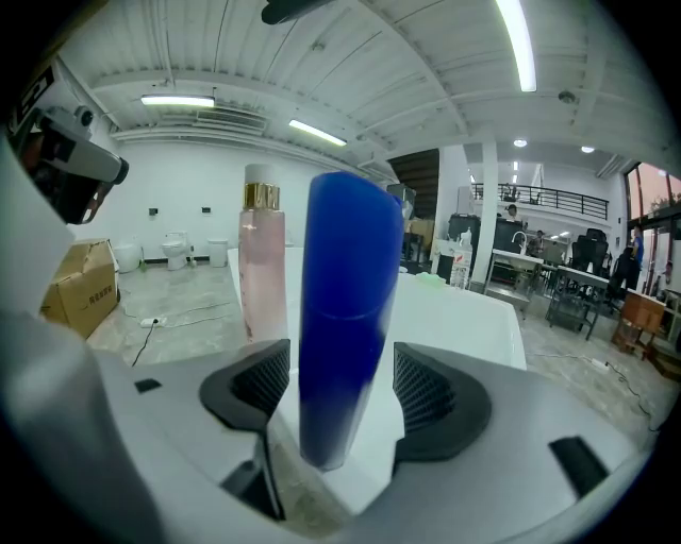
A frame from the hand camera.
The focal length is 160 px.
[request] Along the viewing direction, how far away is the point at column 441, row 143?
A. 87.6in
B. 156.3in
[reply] A
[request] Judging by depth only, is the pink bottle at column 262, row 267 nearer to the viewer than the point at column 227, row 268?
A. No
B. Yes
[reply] B
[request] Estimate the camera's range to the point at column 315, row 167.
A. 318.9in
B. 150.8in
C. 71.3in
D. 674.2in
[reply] B
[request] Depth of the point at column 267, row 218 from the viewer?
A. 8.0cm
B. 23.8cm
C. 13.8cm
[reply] C
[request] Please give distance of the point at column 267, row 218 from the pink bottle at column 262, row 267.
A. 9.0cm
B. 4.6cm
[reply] B
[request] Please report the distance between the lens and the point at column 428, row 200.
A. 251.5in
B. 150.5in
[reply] B
